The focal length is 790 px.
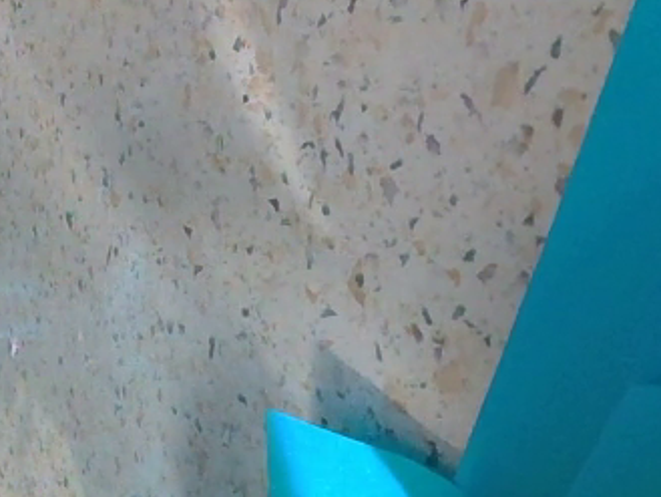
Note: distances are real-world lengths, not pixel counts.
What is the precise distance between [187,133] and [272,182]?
0.094ft

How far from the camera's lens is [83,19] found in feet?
0.600

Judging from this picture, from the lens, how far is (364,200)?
0.351ft

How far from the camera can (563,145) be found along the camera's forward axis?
79 mm

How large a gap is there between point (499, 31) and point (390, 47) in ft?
0.060

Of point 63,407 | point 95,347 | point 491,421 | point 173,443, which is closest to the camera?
point 491,421

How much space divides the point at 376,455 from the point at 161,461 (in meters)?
0.080

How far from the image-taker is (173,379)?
162 millimetres

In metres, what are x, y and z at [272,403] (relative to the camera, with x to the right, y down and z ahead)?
(-0.009, 0.026, 0.132)

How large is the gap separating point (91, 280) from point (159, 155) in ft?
0.163

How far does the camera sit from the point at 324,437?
115 mm

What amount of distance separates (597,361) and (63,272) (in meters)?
0.165

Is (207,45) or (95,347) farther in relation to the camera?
(95,347)

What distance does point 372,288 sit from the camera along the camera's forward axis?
108 mm

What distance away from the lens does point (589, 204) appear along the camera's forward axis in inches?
2.94

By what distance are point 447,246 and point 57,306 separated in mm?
149

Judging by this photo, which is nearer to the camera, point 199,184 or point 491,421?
point 491,421

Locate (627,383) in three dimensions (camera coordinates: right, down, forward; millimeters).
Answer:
(29, 13, 72)

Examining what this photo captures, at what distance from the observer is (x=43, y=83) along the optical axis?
0.209 meters

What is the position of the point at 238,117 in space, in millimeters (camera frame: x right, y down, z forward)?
(-15, -21, 133)

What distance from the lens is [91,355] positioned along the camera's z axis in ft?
0.653

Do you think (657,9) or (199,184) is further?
(199,184)

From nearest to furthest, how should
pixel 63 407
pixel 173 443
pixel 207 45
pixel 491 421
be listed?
pixel 491 421 < pixel 207 45 < pixel 173 443 < pixel 63 407
